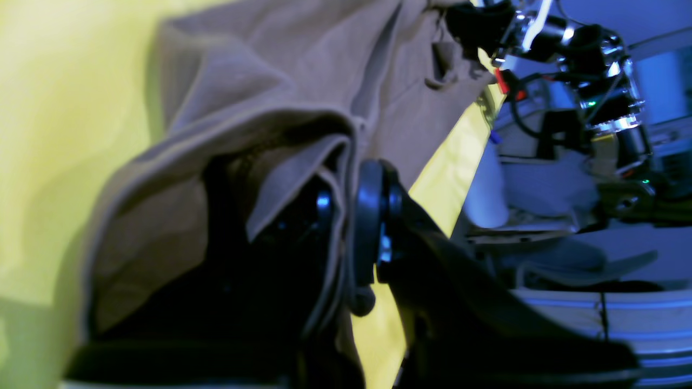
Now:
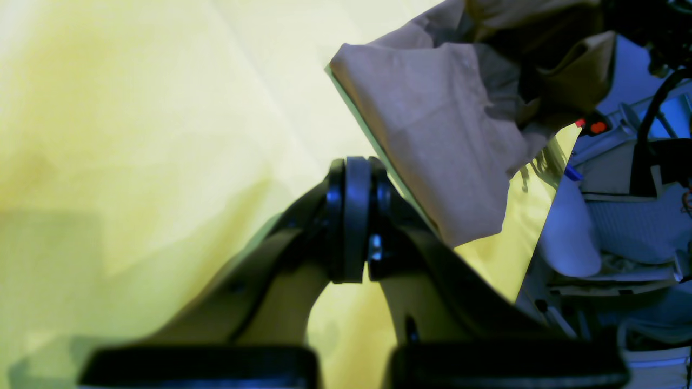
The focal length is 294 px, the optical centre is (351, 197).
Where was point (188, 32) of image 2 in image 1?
out of view
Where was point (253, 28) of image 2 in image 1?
out of view
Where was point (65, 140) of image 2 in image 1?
out of view
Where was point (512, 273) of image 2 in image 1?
[443, 227]
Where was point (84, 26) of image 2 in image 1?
out of view
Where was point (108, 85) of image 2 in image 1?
out of view
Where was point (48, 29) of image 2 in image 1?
out of view
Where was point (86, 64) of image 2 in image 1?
out of view
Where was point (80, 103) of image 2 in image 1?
out of view
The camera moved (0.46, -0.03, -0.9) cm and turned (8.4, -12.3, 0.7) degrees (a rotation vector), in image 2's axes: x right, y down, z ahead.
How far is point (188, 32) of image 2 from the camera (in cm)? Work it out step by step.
In image 1: out of view, so can't triangulate
Depth by eye ≈ 15.9 cm
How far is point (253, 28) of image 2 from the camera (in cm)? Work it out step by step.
In image 1: out of view, so can't triangulate
Depth by eye ≈ 18.4 cm
